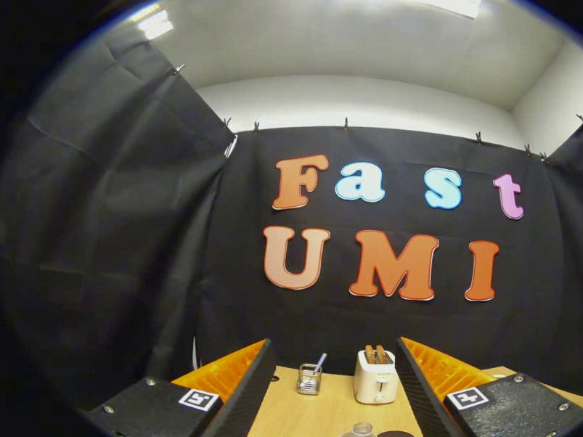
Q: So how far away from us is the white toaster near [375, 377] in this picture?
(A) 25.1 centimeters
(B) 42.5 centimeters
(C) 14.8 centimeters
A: B
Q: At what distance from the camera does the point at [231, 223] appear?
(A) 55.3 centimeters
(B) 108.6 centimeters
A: B
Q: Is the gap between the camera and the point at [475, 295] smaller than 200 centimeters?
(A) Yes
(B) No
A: A
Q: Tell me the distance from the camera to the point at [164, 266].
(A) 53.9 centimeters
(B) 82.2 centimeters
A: B
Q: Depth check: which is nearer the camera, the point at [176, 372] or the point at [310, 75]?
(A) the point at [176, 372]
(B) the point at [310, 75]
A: A
